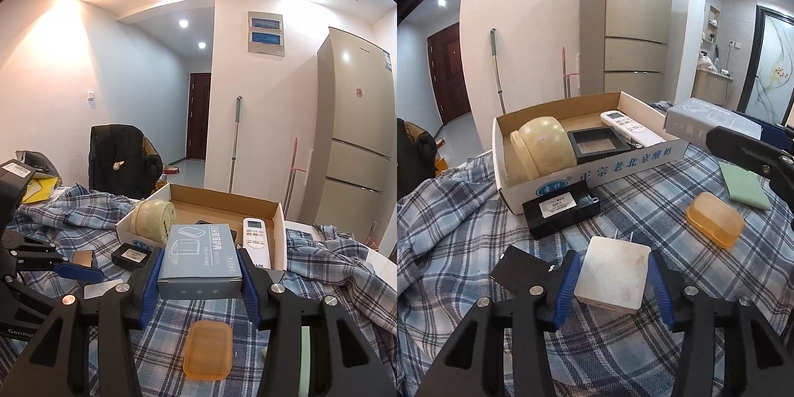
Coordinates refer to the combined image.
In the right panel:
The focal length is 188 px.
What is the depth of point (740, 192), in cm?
20.6
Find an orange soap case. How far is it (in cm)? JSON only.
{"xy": [715, 218], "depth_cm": 15.9}
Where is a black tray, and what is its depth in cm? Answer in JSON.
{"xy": [598, 144], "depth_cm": 25.5}
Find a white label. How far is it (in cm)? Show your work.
Location: (560, 207)
Opposite edges: (541, 211), (573, 198)
Size in the image = √((573 - 541)² + (211 - 198)²) = 35 px
Real size ≈ 3.1 cm
Depth = focal length · real size / size in the image = 188 · 3.1 / 35 = 16.7 cm
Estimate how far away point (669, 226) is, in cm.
17.5
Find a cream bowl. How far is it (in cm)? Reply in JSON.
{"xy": [544, 146], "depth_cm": 14.8}
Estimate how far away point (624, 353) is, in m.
0.098
